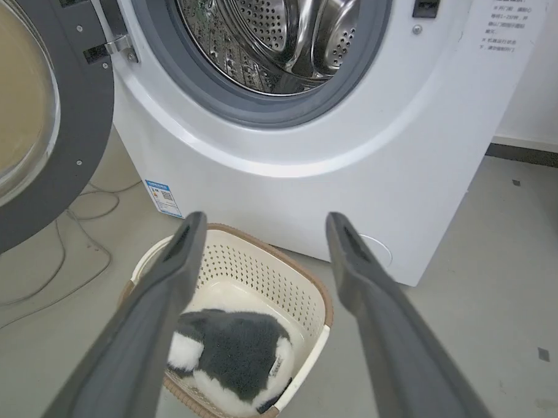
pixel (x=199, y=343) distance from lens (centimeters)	43.6
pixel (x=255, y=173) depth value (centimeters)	51.7
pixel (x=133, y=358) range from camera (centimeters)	6.2
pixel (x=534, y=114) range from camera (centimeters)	75.4
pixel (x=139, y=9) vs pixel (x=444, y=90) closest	pixel (x=444, y=90)
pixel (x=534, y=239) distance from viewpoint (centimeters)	67.5
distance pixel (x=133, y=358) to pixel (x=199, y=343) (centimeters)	41.8
